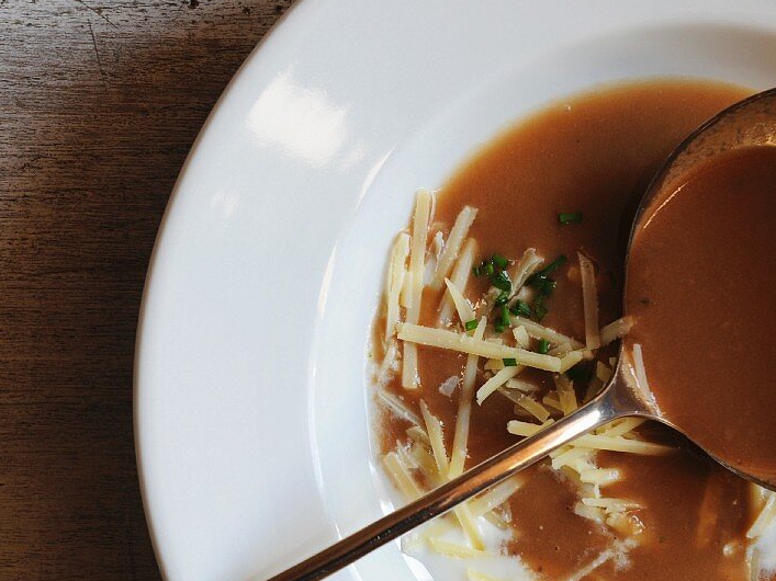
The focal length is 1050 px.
From the image, estimate how long the shredded cheese at (415, 282) really is. Round it. -> Approximately 4 cm
i need the depth for the shredded cheese at (415, 282)
Round it. -> Approximately 22 cm
